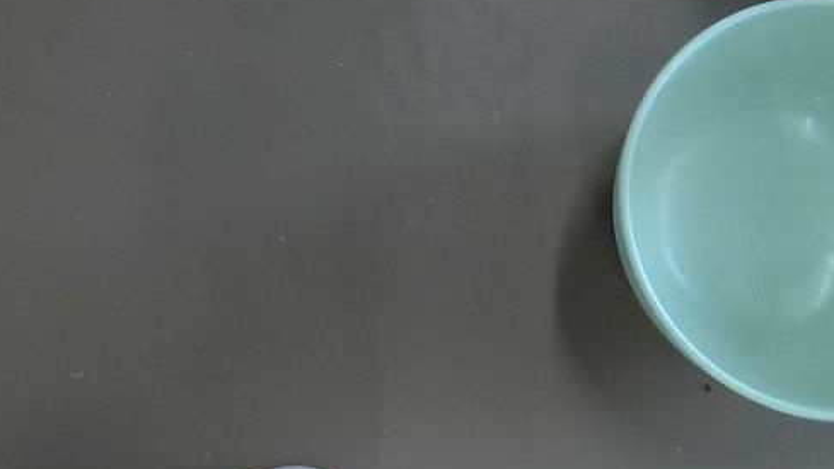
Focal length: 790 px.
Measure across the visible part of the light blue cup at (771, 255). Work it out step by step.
Real span: about 12.7 cm
Endpoints: (771, 2), (771, 406)
Span in pixels = 406 - 2 = 404 px
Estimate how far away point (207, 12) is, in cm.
31.1
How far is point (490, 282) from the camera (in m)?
0.30
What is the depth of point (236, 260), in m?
0.30
